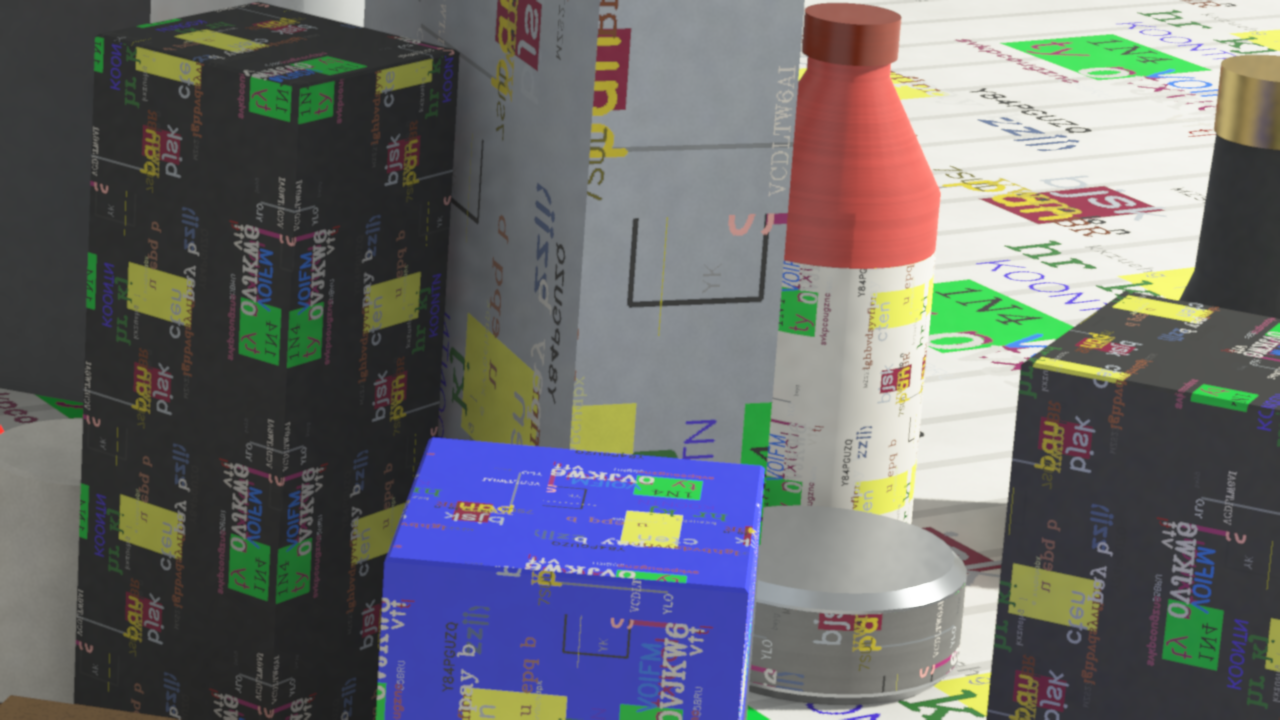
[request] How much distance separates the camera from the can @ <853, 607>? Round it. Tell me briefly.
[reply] Roughly 1.28m from the viewpoint.
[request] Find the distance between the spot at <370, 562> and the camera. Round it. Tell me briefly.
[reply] Depth: 1.18m.
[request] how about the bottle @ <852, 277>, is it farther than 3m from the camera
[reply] No
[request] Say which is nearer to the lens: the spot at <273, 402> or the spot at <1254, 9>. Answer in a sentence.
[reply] The spot at <273, 402> is nearer.
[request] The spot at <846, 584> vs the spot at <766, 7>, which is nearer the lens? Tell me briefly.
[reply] the spot at <766, 7>
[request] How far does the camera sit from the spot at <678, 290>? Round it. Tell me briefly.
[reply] 1.11m.
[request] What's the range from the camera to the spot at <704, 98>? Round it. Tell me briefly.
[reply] Estimated at 1.09m.
